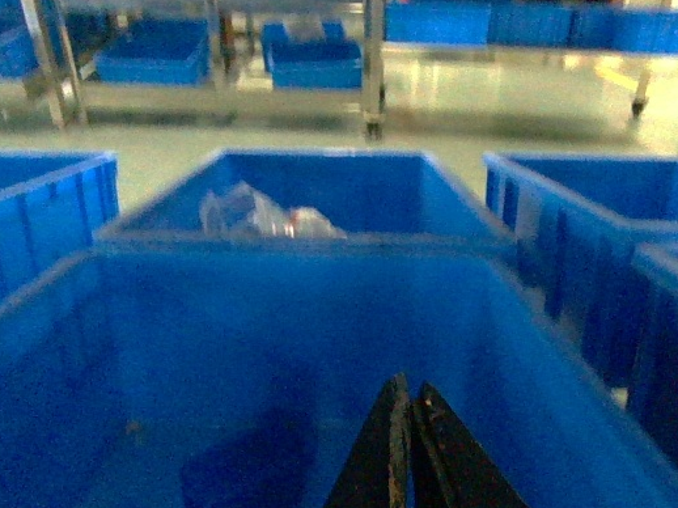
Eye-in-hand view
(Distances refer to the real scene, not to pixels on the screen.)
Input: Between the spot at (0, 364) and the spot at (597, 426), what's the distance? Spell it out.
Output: Twelve inches.
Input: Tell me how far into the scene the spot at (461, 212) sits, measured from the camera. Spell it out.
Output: Twenty-three inches.
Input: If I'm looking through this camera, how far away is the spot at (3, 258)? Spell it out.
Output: Twenty-three inches.
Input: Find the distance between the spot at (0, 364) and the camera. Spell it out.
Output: Twelve inches.
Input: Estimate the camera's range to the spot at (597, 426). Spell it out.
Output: Eight inches.
